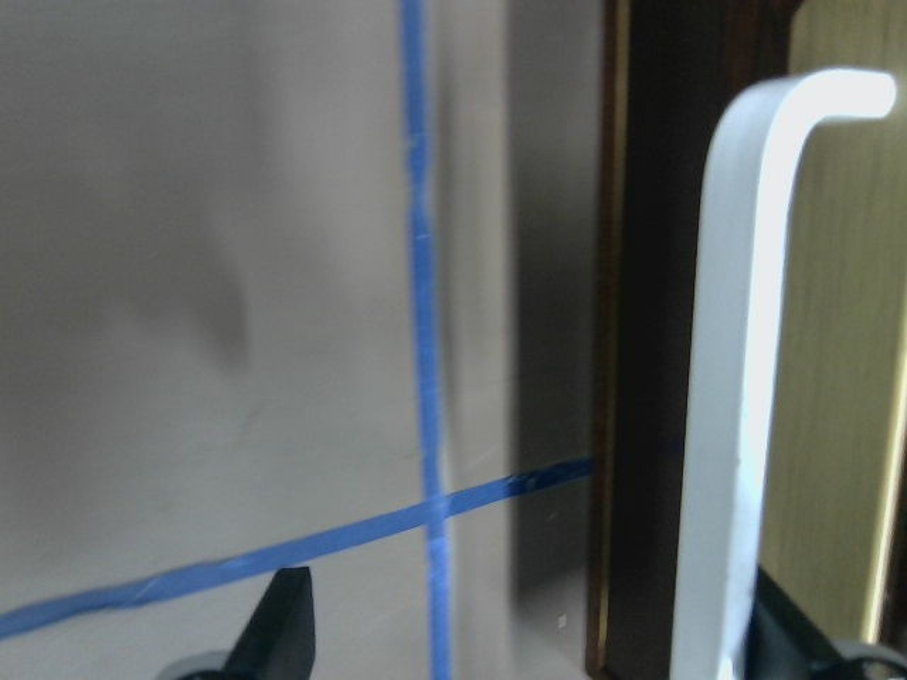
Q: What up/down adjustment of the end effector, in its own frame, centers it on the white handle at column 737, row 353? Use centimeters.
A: Around 5.9 centimeters up, I think.
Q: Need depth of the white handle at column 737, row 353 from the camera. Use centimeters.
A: It's 12.6 centimeters away.
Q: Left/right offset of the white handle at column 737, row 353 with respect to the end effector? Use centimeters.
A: For the white handle at column 737, row 353: 4.2 centimeters to the right.
